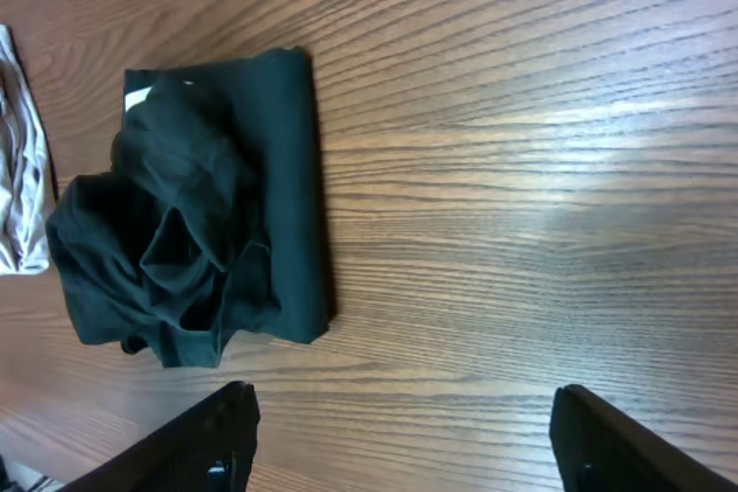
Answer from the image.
**Give a pixel on the rumpled shirt, and its distance along the optical axis in inches.**
column 204, row 246, 11.3 inches

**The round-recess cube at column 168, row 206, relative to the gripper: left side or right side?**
This photo doesn't show any round-recess cube.

